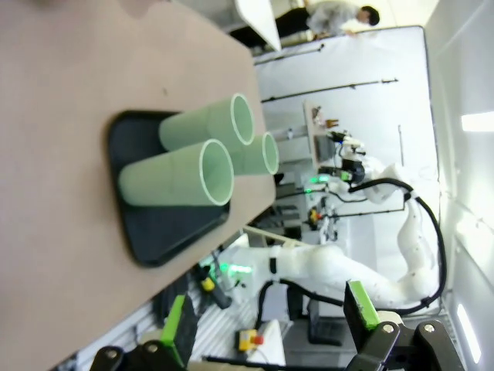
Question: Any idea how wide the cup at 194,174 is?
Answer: About 0.072 m.

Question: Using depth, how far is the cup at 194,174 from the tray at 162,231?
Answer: About 0.200 m.

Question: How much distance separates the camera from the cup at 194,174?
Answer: About 0.333 m.

